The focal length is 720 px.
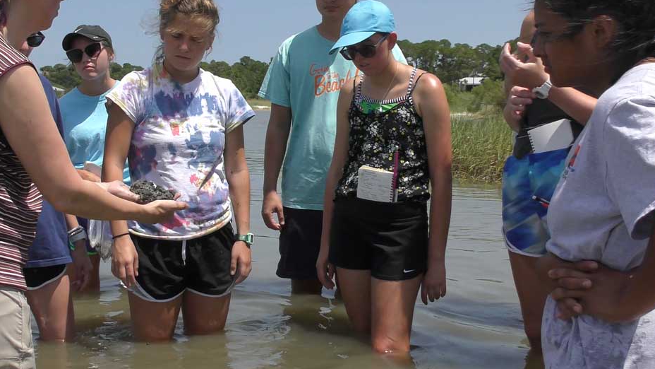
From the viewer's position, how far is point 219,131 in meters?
4.09

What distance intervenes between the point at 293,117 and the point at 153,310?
168 cm

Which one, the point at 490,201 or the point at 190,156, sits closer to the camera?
the point at 190,156

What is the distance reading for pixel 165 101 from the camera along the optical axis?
3.97 meters

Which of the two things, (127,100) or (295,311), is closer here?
(127,100)

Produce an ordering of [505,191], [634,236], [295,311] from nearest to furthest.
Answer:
[634,236]
[505,191]
[295,311]

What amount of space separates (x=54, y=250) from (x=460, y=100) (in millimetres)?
28088

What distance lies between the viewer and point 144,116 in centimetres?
394

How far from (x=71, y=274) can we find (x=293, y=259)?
152cm

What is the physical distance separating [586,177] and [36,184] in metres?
1.58

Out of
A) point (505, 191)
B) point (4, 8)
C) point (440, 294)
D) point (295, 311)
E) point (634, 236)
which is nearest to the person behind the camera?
point (634, 236)

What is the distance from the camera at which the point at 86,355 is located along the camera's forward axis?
4.40m

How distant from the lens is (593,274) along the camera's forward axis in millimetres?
1709

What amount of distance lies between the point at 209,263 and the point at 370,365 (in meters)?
1.08

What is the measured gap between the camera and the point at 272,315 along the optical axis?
5.58 meters

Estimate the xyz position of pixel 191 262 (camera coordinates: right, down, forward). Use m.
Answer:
(-0.77, 0.44, 4.02)

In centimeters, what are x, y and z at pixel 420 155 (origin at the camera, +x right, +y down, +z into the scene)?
(52, -17, 407)

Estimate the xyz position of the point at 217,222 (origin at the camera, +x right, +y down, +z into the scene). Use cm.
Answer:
(-63, 22, 407)

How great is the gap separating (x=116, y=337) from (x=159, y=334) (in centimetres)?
80

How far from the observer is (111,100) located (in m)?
3.84

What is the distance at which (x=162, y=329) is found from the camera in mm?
4171

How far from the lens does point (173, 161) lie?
3.95 metres
